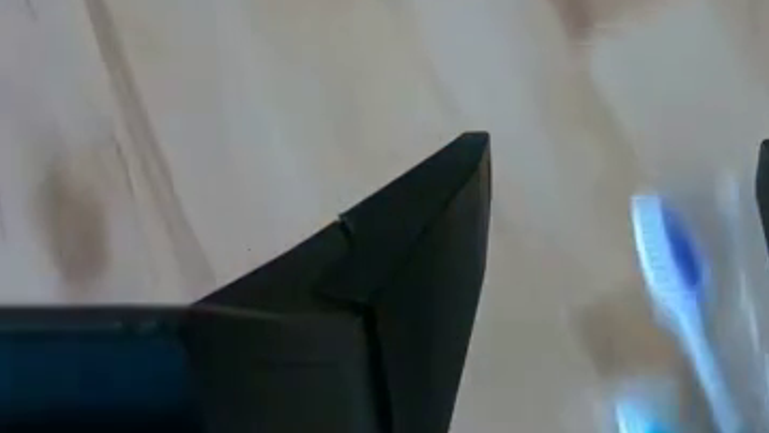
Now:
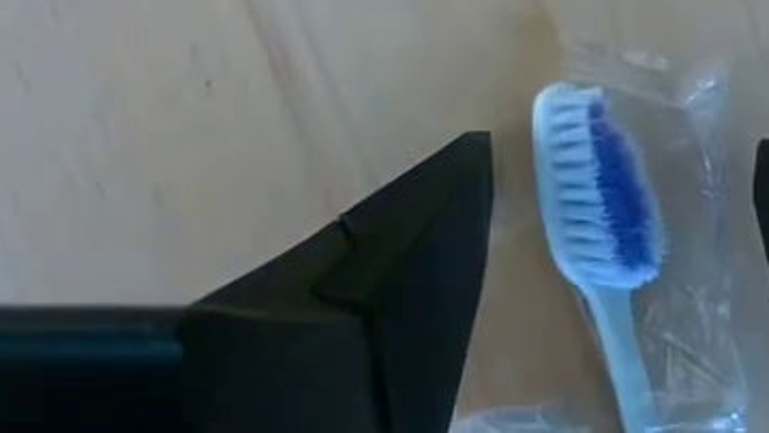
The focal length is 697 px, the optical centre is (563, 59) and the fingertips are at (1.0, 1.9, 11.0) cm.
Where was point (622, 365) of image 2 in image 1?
[700, 367]
